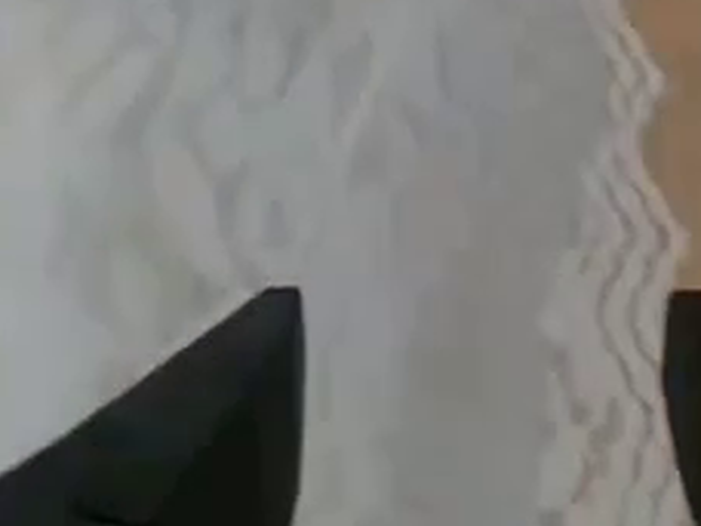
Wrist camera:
The camera sees the spot at pixel (256,38) at a depth of 25.2 cm.
The spot at pixel (4,306) is at a depth of 20.5 cm.
Relative to the camera, the spot at pixel (161,416) sits at a depth of 7.7 cm.
Comparing the spot at pixel (78,63) and the spot at pixel (109,469), the more distant object is the spot at pixel (78,63).
